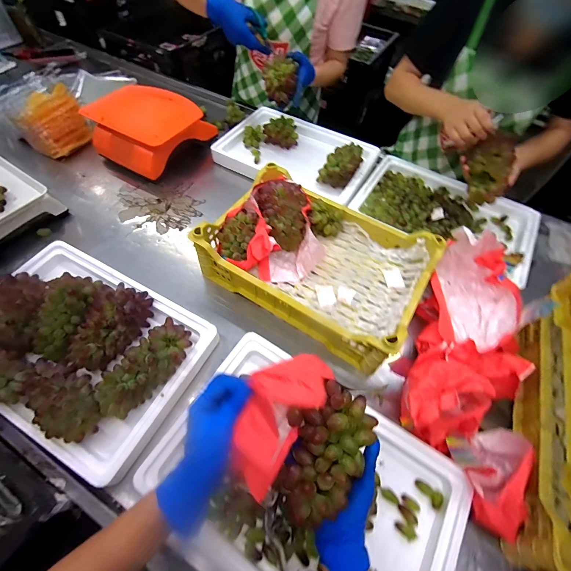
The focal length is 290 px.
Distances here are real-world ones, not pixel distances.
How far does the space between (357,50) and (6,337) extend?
1625 mm

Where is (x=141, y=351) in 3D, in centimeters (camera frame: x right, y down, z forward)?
(-24.5, 11.3, 49.8)

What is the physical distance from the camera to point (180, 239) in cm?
74.9

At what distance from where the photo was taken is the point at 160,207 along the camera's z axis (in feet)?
2.643

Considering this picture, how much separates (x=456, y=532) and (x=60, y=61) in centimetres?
187.2

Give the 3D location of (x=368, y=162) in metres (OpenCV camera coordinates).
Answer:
(0.256, -0.376, 0.897)

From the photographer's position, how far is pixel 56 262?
0.663 metres

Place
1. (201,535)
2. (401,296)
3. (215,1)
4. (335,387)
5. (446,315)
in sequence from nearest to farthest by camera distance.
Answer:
(335,387) → (201,535) → (446,315) → (401,296) → (215,1)

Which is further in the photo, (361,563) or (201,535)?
(201,535)

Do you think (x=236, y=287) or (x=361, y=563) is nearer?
(x=361, y=563)

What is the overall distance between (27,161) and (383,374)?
1265 millimetres

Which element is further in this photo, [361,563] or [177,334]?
[177,334]

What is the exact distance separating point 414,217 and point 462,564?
0.693 metres

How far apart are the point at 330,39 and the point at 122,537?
1184 mm

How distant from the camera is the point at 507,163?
2.106ft

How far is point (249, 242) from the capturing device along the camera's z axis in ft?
2.015

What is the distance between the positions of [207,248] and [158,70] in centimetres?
103.7

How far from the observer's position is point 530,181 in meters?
2.022

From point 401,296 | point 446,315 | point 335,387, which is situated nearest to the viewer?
point 335,387

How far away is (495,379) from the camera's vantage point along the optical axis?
51.8 centimetres

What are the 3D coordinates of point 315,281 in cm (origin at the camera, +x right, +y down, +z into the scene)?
(6.5, -0.9, 64.3)

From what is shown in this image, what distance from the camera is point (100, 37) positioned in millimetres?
1190

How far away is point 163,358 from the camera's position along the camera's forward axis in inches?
19.88
